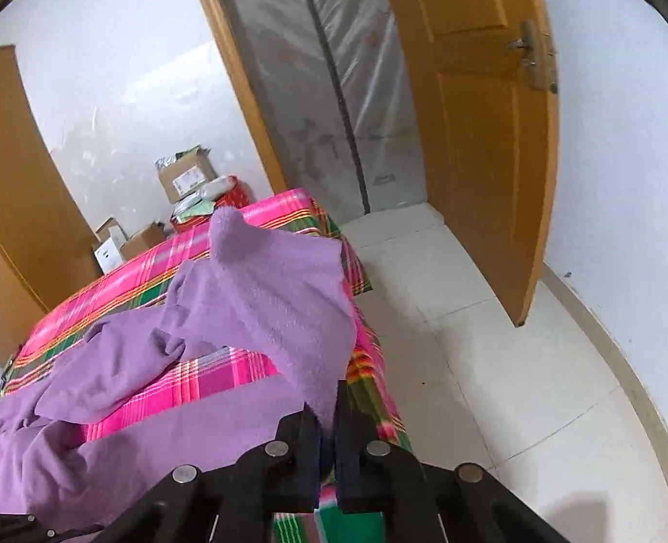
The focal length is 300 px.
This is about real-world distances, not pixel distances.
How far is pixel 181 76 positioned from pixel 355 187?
3.673 ft

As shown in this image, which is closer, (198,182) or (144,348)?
(144,348)

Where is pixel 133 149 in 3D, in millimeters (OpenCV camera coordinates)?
(-881, -582, 1032)

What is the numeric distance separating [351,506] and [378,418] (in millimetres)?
124

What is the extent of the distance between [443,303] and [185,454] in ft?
3.710

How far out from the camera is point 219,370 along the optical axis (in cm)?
23.8

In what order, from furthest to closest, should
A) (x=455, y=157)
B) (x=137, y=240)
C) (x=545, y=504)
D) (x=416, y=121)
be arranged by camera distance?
1. (x=416, y=121)
2. (x=455, y=157)
3. (x=137, y=240)
4. (x=545, y=504)

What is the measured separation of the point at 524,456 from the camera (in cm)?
61.1

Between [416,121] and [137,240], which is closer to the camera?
[137,240]

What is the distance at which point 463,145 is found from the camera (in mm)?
1053

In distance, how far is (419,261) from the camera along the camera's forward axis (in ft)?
4.524

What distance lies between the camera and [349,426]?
0.284ft

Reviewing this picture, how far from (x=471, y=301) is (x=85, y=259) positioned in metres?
1.768

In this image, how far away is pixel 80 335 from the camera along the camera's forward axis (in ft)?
1.181

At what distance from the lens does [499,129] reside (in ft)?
2.469

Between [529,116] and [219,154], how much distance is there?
3.795 feet

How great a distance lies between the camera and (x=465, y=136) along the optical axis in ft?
3.293

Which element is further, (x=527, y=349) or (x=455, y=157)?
(x=455, y=157)

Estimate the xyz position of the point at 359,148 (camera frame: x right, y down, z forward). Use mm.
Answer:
(144, -688, 1553)

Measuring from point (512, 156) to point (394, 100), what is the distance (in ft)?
3.000

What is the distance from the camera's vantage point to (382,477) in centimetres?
6.6

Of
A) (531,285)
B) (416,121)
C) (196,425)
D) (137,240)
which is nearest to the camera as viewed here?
(196,425)

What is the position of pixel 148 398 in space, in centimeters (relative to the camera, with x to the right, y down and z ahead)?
(-18.2, 11.8, 22.9)
